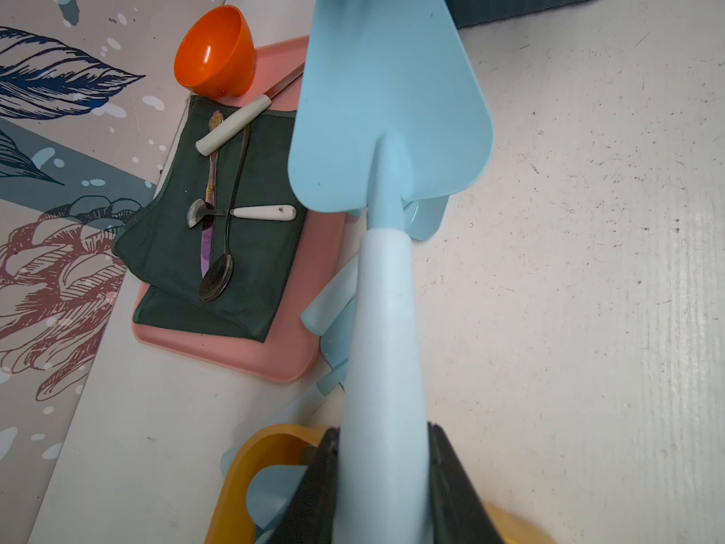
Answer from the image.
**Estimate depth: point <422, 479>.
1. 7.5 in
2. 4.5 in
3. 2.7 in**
3

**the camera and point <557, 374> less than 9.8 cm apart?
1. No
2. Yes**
1

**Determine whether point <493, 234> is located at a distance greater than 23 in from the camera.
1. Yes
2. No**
2

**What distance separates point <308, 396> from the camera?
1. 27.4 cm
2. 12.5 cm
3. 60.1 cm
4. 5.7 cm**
1

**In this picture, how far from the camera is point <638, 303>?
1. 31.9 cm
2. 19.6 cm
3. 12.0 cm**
2

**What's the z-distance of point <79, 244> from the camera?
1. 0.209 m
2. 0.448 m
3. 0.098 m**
2

